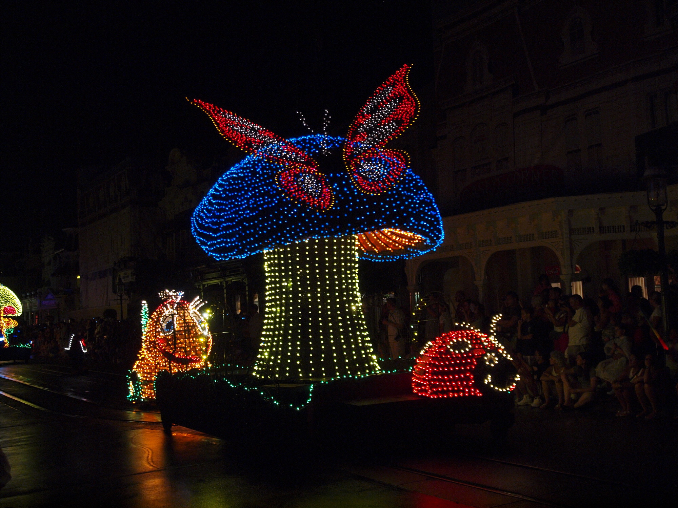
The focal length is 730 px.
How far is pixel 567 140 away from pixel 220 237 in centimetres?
1167

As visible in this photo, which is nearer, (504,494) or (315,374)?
(504,494)

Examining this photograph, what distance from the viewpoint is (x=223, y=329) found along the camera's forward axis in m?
23.1

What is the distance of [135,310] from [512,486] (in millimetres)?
31987

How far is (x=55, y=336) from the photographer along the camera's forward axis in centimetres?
3541

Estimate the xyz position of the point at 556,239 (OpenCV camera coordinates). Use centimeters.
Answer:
(479, -31, 1605)

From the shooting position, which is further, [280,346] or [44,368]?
[44,368]

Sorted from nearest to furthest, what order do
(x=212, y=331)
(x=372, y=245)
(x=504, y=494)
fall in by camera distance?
(x=504, y=494), (x=372, y=245), (x=212, y=331)

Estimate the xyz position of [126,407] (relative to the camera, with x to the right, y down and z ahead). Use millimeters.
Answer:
(-3963, 2869, 13578)

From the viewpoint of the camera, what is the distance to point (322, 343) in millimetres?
8773

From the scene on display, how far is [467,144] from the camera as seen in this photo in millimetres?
19859

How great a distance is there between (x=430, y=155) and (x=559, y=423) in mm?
13684

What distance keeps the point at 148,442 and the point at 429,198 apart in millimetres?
4813

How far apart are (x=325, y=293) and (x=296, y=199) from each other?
54.3 inches

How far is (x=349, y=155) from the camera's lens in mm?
8312

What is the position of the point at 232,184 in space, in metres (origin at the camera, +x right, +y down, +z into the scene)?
(-1.27, -0.83, 8.66)

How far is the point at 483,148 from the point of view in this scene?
19.6 meters

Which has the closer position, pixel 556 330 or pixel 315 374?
pixel 315 374

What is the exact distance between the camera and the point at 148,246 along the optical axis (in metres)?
40.3

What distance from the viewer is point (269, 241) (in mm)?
8211

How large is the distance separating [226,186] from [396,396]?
316cm

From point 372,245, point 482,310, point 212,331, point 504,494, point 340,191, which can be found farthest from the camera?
point 212,331

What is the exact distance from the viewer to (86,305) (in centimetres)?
4912
